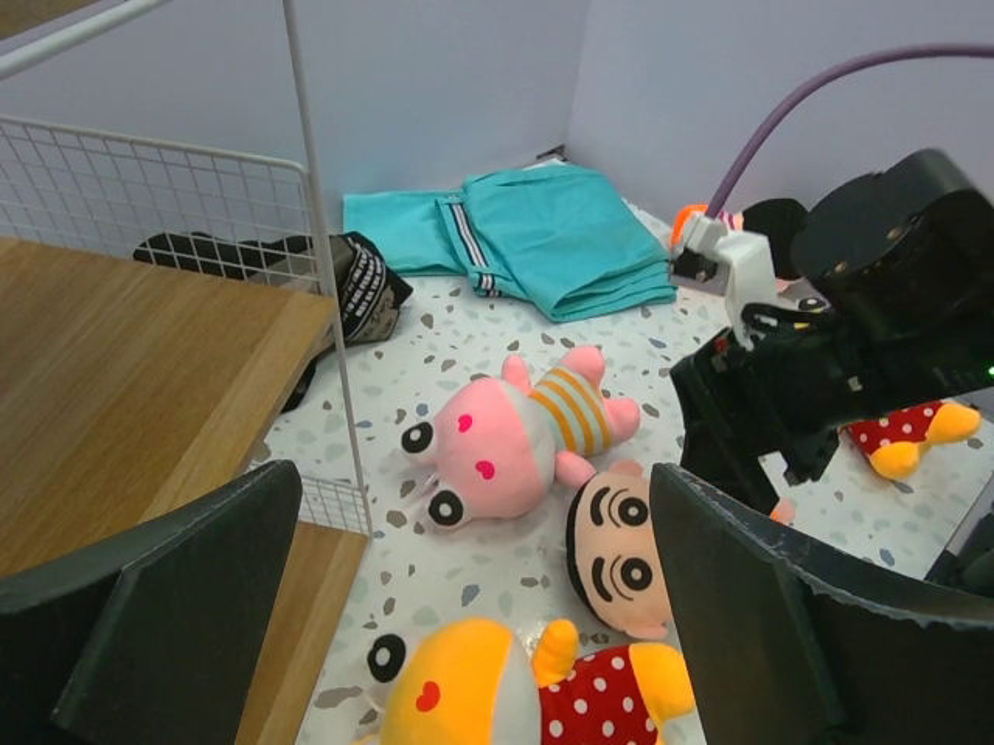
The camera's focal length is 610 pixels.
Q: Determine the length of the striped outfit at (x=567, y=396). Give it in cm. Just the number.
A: 8.3
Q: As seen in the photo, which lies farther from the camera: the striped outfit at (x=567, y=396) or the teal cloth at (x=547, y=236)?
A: teal cloth
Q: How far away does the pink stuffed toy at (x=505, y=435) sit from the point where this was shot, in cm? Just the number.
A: 46.6
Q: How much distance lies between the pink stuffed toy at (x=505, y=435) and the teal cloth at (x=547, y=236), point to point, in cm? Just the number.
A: 33.9
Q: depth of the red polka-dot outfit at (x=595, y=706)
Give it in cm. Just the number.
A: 35.4
